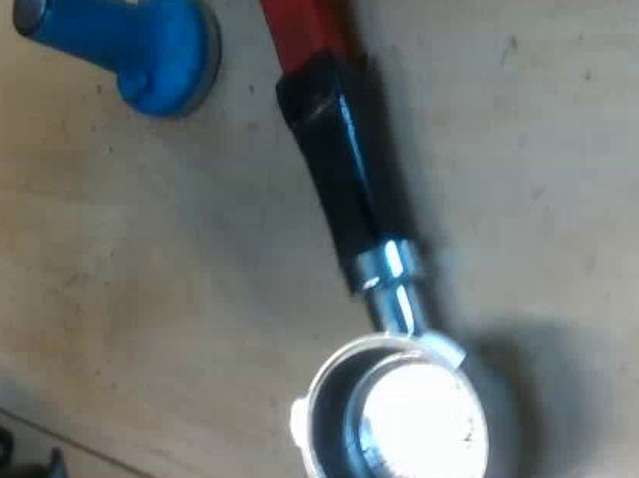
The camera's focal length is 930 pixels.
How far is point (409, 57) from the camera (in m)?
0.32
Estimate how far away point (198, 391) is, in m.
0.37
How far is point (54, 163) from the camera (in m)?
0.44
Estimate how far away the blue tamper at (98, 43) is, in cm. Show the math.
Real span ≈ 7.6 cm
Edges: (17, 31), (220, 61)
Apparent span = √((220 − 17)² + (61 − 31)²) = 205 px
Depth = focal length × real span / apparent span = 930 × 7.6 / 205 = 34.5 cm
